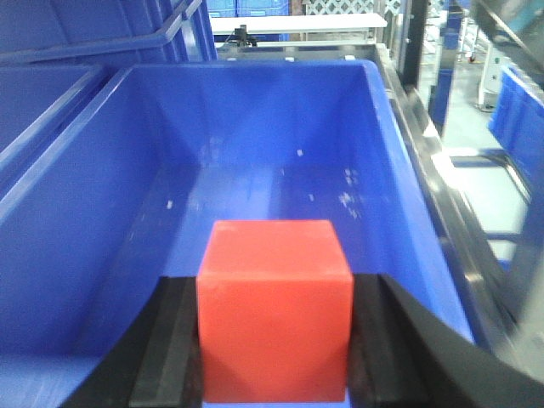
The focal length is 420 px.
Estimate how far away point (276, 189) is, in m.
0.613
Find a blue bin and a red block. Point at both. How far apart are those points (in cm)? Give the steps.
Blue bin: at (180, 148), depth ≈ 65.4 cm
Red block: at (274, 280), depth ≈ 9.0 cm
Gap across the image ≈ 16.4 cm
Depth gap = 65.4 - 9.0 = 56.4 cm
Straight-line distance = sqrt(gap across the image^2 + depth gap^2) = sqrt(16.4^2 + 56.4^2) = 58.7 cm
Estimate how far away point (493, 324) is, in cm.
41.7
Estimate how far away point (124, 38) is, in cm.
59.2
